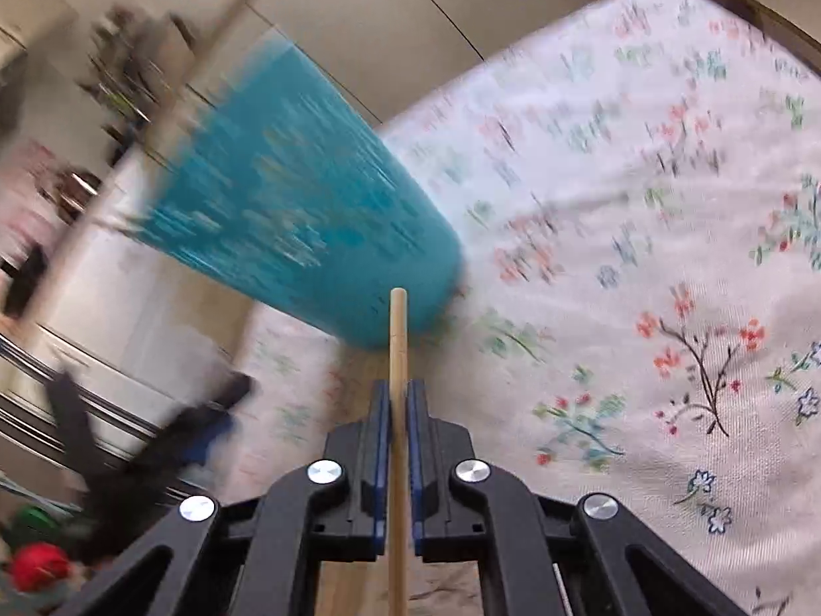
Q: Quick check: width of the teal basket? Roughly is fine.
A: 11 centimetres.
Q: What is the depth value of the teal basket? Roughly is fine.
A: 17 centimetres.
